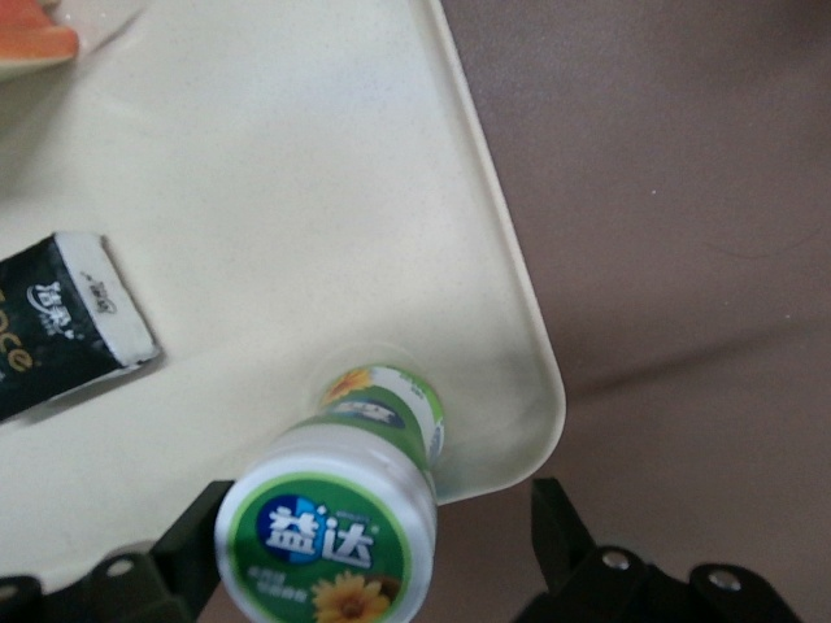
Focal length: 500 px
the black packet at (57, 325) distance (gripper tips): 13 cm.
the green gum at (340, 513) distance (gripper tips): 4 cm.
the sandwich at (33, 33) distance (gripper tips): 20 cm.
the tray at (325, 195) distance (gripper tips): 11 cm.
